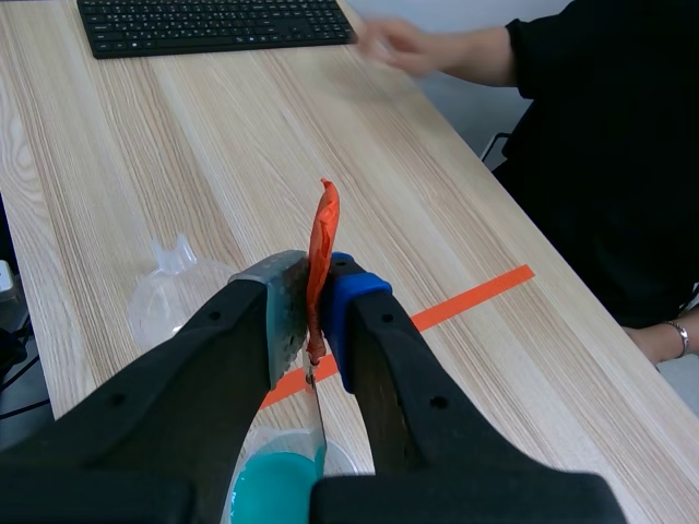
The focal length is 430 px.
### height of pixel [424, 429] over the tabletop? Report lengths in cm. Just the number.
35.1

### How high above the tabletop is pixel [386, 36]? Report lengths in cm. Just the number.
9.6

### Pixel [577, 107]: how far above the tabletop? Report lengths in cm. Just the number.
11.0

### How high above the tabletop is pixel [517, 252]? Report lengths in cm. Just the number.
0.0

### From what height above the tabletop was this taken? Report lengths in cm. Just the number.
41.2

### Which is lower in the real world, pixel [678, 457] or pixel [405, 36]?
pixel [678, 457]

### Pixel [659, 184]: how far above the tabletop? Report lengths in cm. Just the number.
10.6

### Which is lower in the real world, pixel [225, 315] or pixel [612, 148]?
pixel [612, 148]

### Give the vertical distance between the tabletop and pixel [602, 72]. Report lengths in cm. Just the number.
16.0

